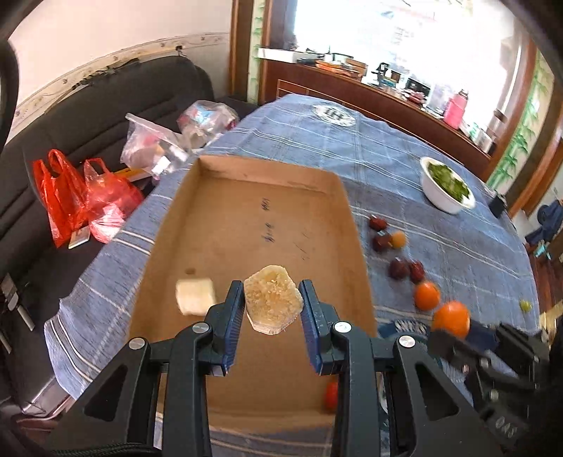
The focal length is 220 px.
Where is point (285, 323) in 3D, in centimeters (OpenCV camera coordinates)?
(0.7, 4.4, 9.5)

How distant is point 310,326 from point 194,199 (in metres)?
0.237

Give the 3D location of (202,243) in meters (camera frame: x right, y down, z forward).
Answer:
(-0.076, 0.015, 0.234)

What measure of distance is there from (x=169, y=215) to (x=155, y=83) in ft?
3.192

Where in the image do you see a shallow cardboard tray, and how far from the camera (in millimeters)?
(246,225), 258 millimeters

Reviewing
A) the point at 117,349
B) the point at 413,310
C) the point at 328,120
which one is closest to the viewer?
the point at 117,349

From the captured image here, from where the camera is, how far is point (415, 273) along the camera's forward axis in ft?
0.751

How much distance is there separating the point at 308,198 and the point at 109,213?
566mm

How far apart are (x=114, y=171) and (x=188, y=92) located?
542mm

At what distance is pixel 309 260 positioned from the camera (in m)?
0.237

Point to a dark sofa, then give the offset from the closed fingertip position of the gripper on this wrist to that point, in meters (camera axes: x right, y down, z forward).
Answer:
(106,105), offset (-0.708, -0.572, 0.482)

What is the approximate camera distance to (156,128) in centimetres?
62.8

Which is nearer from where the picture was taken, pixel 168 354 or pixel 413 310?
pixel 168 354

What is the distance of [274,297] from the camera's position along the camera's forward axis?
0.100 meters

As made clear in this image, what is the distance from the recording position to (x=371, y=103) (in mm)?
700

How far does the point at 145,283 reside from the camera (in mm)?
165

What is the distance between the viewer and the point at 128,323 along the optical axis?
0.158 meters

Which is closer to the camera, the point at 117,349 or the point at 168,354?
the point at 168,354

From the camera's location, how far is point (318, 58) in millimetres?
819
